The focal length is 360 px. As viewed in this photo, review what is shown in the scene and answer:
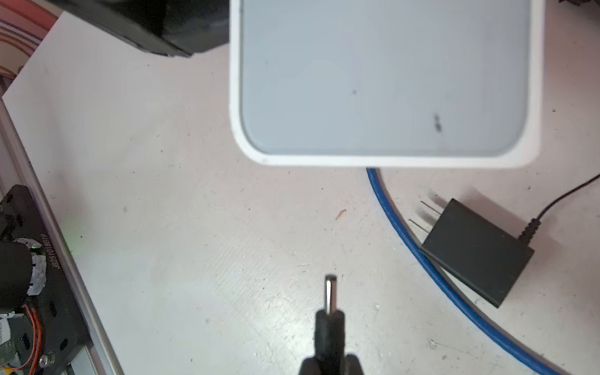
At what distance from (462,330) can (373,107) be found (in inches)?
6.98

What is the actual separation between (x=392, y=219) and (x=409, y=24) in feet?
0.548

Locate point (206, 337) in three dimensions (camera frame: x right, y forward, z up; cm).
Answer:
(-7.1, 28.1, -10.7)

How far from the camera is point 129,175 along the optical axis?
354mm

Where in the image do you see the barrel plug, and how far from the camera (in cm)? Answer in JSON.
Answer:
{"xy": [328, 313], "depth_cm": 9.7}

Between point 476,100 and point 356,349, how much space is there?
7.64 inches

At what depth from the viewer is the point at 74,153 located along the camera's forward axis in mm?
397

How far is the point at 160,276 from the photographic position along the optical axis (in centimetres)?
31.3

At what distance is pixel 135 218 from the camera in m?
0.339

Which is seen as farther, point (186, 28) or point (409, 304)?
point (409, 304)

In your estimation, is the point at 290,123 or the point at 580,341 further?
the point at 580,341

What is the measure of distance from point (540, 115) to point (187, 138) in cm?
30.2

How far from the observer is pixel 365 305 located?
23.3cm

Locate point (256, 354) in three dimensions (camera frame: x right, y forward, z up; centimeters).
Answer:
(-3.0, 26.0, -11.1)

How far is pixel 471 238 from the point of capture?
18.9 centimetres

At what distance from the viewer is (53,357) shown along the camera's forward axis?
33.1cm

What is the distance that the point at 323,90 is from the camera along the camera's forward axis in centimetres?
8.1
